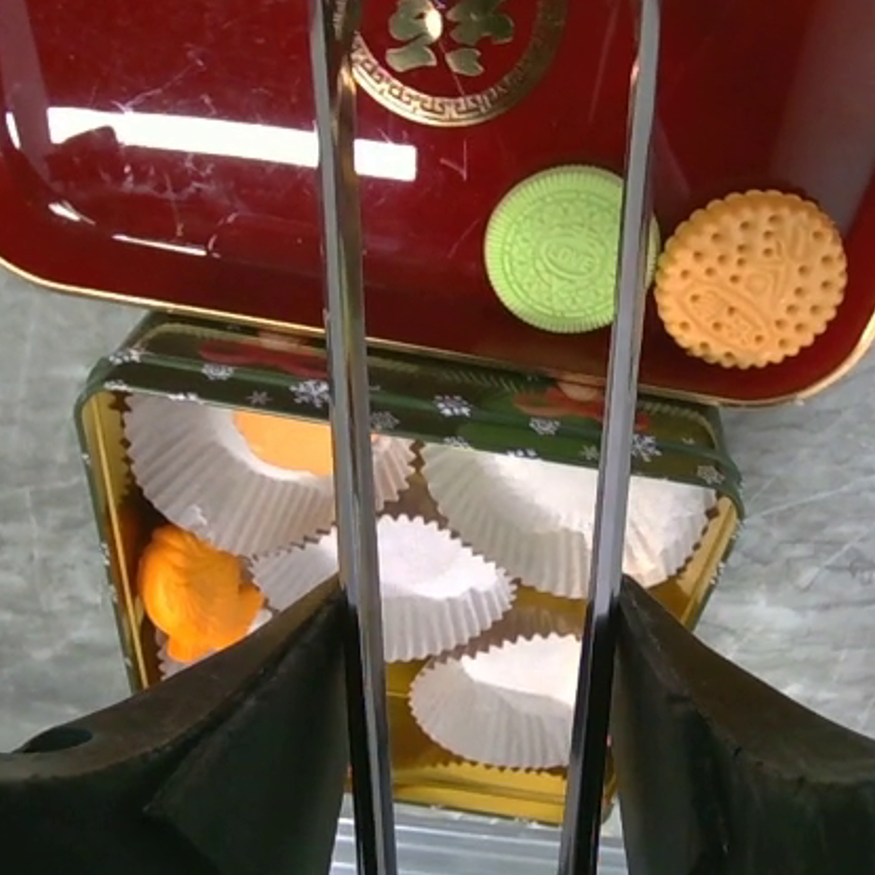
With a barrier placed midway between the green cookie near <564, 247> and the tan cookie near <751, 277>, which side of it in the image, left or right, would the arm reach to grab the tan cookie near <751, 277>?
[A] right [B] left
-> A
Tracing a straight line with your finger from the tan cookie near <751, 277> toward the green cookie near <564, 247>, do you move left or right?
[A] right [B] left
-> B
